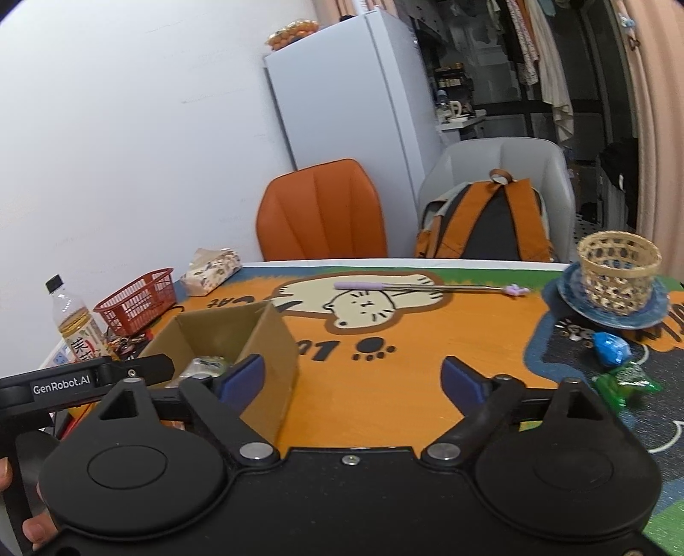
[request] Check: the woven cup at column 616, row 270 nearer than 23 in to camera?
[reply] yes
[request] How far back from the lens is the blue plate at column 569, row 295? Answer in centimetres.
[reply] About 31.7 cm.
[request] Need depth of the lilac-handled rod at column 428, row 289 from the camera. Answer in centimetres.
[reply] Approximately 47.2 cm.
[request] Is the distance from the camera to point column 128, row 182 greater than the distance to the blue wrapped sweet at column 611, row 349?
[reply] yes
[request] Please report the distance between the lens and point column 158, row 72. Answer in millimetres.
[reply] Roughly 727 mm from the viewpoint.
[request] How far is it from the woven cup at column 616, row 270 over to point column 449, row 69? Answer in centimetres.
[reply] I'd say 299.3 cm.
